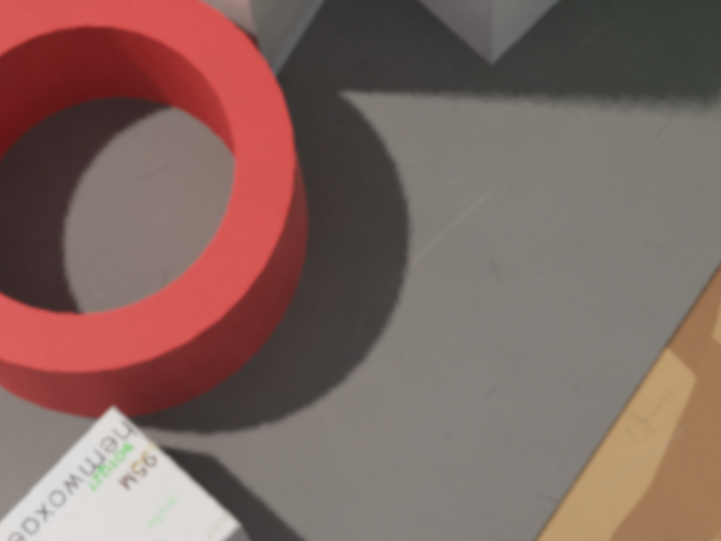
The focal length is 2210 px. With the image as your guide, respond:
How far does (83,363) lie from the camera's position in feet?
1.75

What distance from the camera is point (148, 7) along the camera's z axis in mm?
559

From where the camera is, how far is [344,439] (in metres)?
0.57

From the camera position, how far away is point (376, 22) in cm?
60.7

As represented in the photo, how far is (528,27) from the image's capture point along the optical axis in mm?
602
